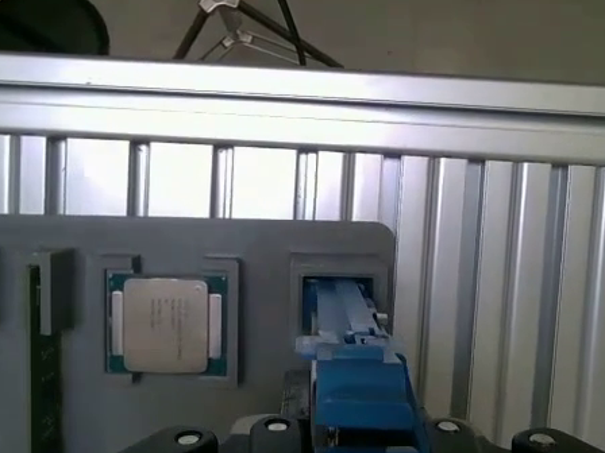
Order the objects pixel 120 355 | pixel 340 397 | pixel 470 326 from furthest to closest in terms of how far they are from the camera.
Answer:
pixel 470 326 > pixel 120 355 > pixel 340 397

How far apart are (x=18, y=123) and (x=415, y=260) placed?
199mm

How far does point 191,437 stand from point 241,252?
14.3cm

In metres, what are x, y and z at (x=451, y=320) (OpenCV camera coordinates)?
(0.072, 0.045, 0.258)

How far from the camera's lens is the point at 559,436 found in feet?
0.363

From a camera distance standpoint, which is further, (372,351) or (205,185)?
(205,185)

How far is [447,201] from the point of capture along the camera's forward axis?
0.259m

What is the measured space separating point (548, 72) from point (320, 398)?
3.681ft

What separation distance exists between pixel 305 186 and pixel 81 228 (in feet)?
0.346

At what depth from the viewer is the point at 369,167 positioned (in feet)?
0.844

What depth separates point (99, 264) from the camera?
0.792 ft

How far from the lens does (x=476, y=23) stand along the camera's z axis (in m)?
1.060

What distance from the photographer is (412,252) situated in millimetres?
258

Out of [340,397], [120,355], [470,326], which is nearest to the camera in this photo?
[340,397]

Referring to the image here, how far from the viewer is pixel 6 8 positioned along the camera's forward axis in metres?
0.973

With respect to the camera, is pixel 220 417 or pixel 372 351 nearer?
pixel 372 351

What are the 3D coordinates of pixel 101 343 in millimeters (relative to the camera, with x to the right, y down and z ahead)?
(-91, 53, 242)

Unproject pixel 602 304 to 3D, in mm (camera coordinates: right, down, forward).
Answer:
(148, 38, 262)

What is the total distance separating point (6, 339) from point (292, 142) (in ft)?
0.528

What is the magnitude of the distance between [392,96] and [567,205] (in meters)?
0.101

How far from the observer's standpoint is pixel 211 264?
24.2 centimetres

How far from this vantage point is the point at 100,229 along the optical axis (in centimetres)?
24.5

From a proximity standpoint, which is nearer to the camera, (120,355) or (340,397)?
(340,397)
